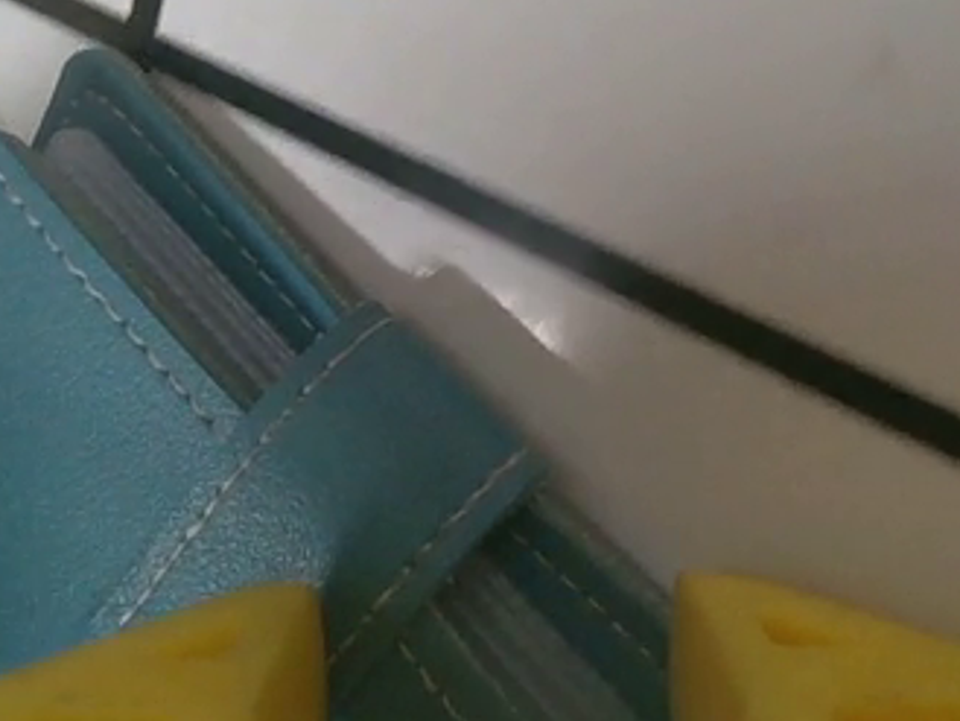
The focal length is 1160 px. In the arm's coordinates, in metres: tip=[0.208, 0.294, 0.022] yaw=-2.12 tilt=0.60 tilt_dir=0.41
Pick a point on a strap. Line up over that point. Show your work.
Strap: at (328, 468)
Where the gripper would land: (494, 639)
Gap right in the picture ~ -0.014 m
Gap up in the picture ~ 0.013 m
Picture right, in the arm's axes = (cos(yaw), sin(yaw)) = (cos(-2.12), sin(-2.12)) = (-0.522, -0.853)
Picture up, in the arm's axes = (-sin(yaw), cos(yaw)) = (0.853, -0.522)
Move = gap right * picture right + gap up * picture up = -0.014 * (-0.522, -0.853) + 0.013 * (0.853, -0.522) = (0.018, 0.005) m
Target = tip + move = (0.208, 0.294) + (0.018, 0.005) = (0.226, 0.299) m
Distance to move = sqrt(0.018**2 + 0.005**2) = 0.019 m
Lined up to begin with (within 0.02 m)? 0.019 < 0.02, so yes
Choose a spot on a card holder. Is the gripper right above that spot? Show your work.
Card holder: at (7, 436)
Where the gripper would land: (494, 639)
Gap right in the picture ~ -0.047 m
Gap up in the picture ~ 0.012 m
Picture right, in the arm's axes = (cos(yaw), sin(yaw)) = (cos(-2.12), sin(-2.12)) = (-0.522, -0.853)
Picture up, in the arm's axes = (-sin(yaw), cos(yaw)) = (0.853, -0.522)
Move = gap right * picture right + gap up * picture up = -0.047 * (-0.522, -0.853) + 0.012 * (0.853, -0.522) = (0.035, 0.034) m
Target = tip + move = (0.208, 0.294) + (0.035, 0.034) = (0.243, 0.328) m
Distance to move = sqrt(0.035**2 + 0.034**2) = 0.049 m
Lined up (within 0.02 m)? 0.049 >= 0.02, so no
